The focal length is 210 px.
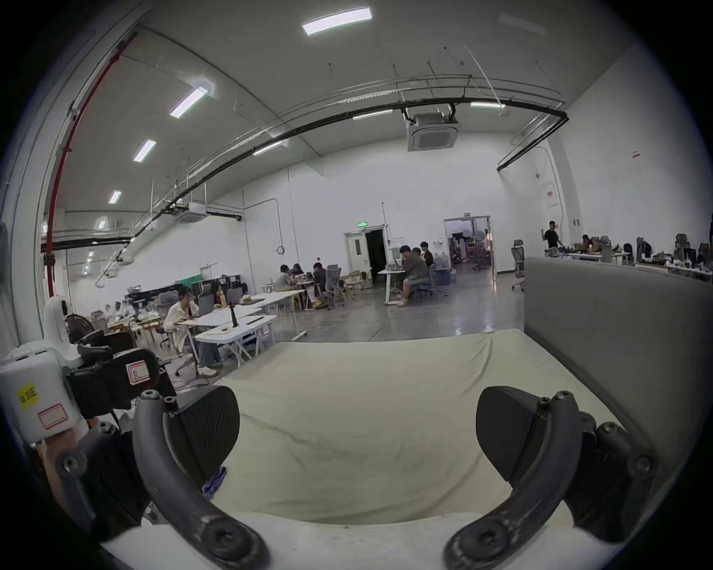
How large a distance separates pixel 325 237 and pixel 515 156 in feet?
22.996

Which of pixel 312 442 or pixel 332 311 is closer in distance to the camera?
pixel 312 442

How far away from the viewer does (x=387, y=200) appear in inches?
267.71

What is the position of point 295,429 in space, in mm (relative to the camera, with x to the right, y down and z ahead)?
(-245, 575, 695)

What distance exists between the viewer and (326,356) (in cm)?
138.9

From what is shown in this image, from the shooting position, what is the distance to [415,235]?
6.789m

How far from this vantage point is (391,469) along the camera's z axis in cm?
47.0

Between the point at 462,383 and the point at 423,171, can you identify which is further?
the point at 423,171

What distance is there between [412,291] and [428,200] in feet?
11.709

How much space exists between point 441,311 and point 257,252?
7.664 m

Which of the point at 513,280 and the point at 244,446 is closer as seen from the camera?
the point at 244,446

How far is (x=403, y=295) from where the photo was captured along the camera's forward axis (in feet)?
15.313

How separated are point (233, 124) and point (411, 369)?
6.326 meters

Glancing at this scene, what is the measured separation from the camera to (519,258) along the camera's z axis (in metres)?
3.887

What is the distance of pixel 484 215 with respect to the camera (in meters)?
6.075

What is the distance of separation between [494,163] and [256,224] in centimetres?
960.8

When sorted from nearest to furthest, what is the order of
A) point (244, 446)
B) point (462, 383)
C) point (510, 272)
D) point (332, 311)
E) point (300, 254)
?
point (244, 446), point (462, 383), point (332, 311), point (510, 272), point (300, 254)

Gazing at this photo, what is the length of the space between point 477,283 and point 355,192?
5036mm

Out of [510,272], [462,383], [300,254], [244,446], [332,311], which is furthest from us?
[300,254]

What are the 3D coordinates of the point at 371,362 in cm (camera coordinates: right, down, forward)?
(9.1, 46.5, 122.3)

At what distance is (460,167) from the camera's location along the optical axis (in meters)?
5.970

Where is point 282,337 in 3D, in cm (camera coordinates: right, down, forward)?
(-123.0, 88.1, 332.7)

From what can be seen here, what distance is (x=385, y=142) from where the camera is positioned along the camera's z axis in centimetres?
641.4
